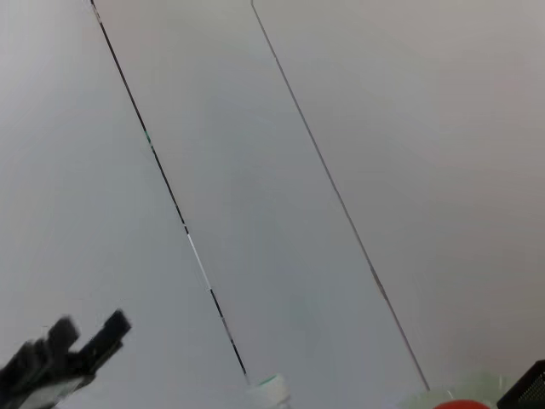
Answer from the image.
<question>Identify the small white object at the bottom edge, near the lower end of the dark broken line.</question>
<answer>Possibly a white bottle cap</answer>
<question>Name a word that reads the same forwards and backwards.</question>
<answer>Rotor</answer>
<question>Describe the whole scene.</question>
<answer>Most of the view is a plain, pale grey-white surface crossed by two thin slanting lines, one of them dark and broken up by lighter stretches. A blurry black shape, probably part of the gripper, is at the lower left. Along the bottom edge are a small white object, part of something red near something pale green, and another black shape in the right corner.</answer>
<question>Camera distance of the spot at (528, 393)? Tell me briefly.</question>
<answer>About 37 cm from the camera.</answer>
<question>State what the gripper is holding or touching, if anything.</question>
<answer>Nothing that can be seen</answer>
